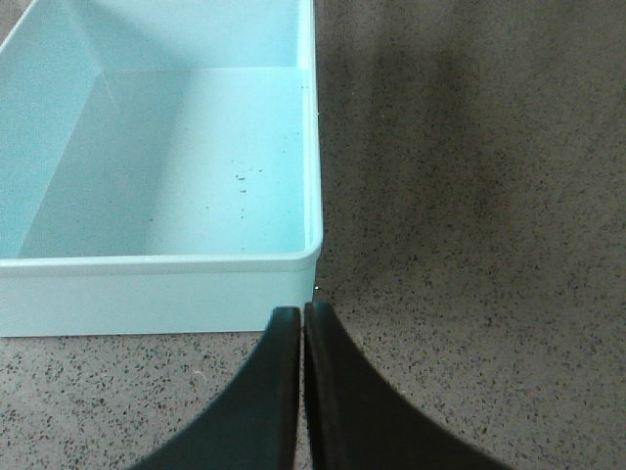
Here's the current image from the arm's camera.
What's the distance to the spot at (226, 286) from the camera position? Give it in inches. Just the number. 10.2
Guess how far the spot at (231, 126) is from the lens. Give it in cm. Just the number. 44.7
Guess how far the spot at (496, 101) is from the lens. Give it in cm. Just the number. 46.3
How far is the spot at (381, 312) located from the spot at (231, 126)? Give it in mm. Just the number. 227
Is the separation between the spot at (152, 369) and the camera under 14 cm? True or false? false
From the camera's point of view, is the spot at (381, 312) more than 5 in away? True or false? true
